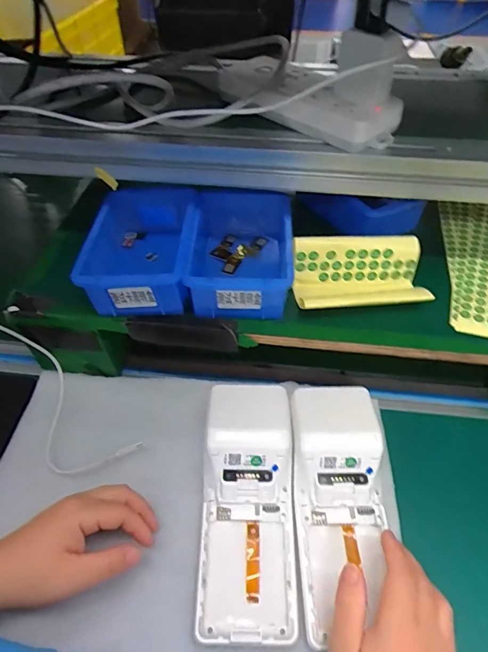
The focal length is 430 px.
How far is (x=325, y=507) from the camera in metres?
0.37

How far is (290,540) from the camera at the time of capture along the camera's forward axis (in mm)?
364

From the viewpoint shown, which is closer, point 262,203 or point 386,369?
point 262,203

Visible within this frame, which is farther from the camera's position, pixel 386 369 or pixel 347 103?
pixel 386 369

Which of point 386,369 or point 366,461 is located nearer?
point 366,461

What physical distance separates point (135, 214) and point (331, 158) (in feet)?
0.71

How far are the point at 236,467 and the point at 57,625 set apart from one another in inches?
7.12

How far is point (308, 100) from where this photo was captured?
41.8 centimetres

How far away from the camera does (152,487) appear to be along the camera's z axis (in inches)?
16.08

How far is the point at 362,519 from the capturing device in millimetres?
372

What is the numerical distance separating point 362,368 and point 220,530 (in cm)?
24.8

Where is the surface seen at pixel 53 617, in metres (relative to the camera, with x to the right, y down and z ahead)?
(-0.150, 0.230, 0.336)

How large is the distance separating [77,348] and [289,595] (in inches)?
12.22

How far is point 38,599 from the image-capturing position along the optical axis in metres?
0.30

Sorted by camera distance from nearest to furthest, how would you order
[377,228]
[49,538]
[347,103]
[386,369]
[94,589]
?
[49,538]
[94,589]
[347,103]
[377,228]
[386,369]

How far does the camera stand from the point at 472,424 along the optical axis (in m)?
0.46

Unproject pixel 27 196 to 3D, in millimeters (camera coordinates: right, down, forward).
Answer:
(-402, -241, 792)

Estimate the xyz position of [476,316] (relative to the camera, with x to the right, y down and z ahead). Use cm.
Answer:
(21.9, -0.9, 40.2)

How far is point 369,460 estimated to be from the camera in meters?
0.37

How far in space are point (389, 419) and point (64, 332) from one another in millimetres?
356

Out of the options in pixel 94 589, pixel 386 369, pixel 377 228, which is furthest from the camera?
pixel 386 369

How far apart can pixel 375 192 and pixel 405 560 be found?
330mm

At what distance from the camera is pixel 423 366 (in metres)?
0.50
